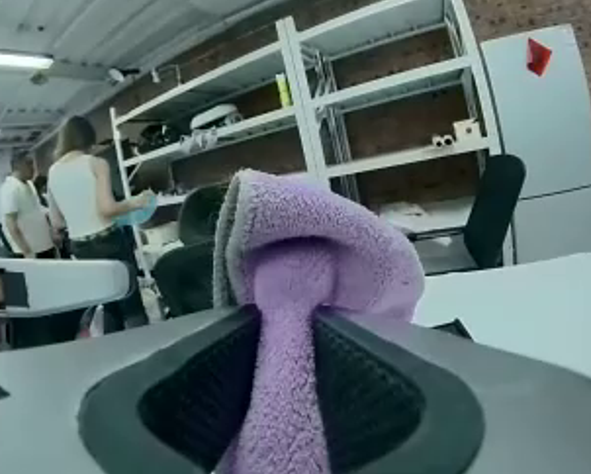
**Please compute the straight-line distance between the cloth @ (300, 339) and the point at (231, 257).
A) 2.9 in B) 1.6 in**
B)

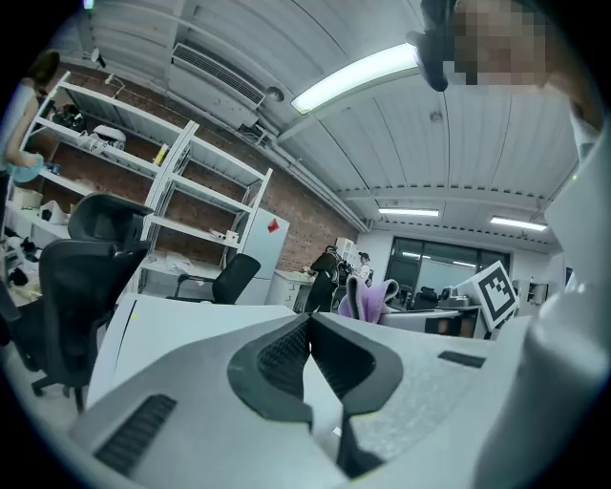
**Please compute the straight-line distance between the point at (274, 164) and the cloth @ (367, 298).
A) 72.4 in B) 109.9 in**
B)

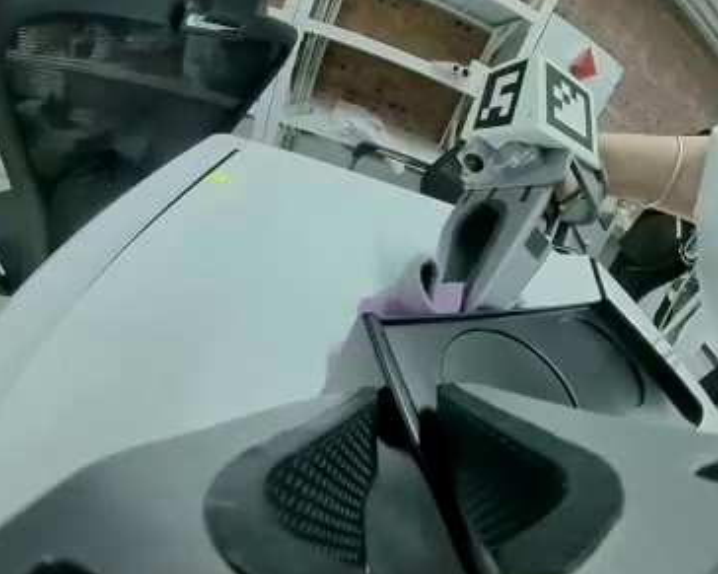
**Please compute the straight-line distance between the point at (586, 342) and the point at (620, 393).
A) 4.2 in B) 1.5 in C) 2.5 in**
B)

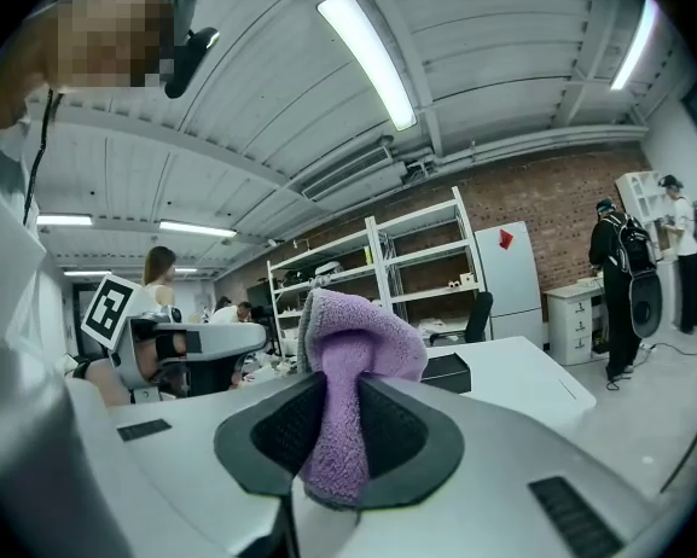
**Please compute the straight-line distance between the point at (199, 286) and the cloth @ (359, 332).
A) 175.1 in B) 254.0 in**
B)

